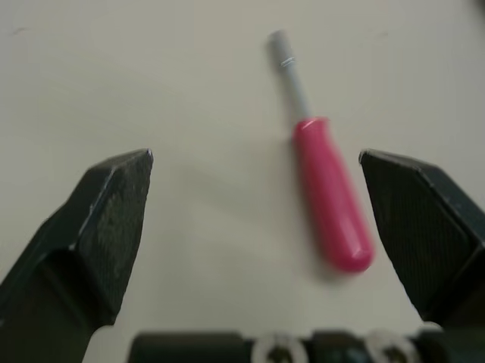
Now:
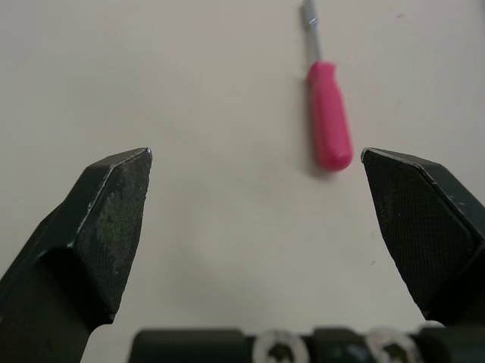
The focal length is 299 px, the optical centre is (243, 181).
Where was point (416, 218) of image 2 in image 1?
on the gripper
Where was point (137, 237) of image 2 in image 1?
on the gripper
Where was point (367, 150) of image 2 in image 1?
on the gripper
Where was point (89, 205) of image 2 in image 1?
on the gripper
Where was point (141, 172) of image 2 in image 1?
on the gripper
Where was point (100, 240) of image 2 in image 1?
on the gripper
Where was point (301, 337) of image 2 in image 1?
on the gripper
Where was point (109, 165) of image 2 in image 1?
on the gripper
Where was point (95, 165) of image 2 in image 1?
on the gripper
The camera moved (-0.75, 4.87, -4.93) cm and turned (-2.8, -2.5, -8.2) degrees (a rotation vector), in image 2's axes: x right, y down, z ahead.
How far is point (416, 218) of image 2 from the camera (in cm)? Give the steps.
In image 1: it moves with the camera, so can't triangulate
Depth: about 6.9 cm
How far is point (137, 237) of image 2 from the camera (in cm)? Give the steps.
In image 1: it moves with the camera, so can't triangulate
Depth: about 8.3 cm
